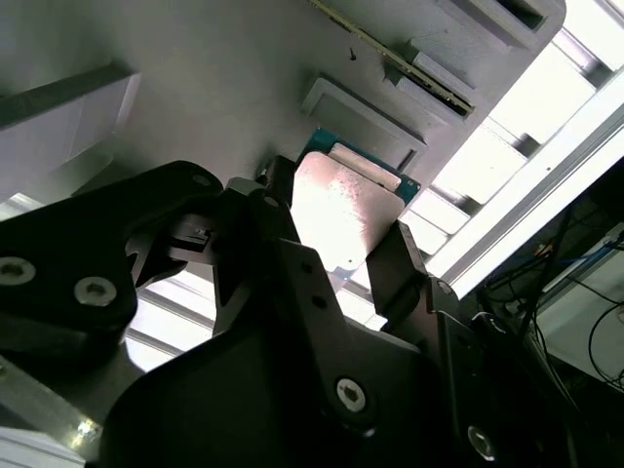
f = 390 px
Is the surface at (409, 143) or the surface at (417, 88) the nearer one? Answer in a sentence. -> Checking the surface at (409, 143) against the surface at (417, 88), the one with less depth is the surface at (417, 88).
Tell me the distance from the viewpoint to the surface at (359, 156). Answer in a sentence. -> The distance from the camera to the surface at (359, 156) comes out to 5.5 inches.
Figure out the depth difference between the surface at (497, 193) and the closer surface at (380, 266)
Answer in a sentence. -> Depth-wise, the surface at (497, 193) exceeds the surface at (380, 266) by 2.1 inches.
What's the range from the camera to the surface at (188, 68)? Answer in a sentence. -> From the lens, the surface at (188, 68) is about 6.6 inches away.
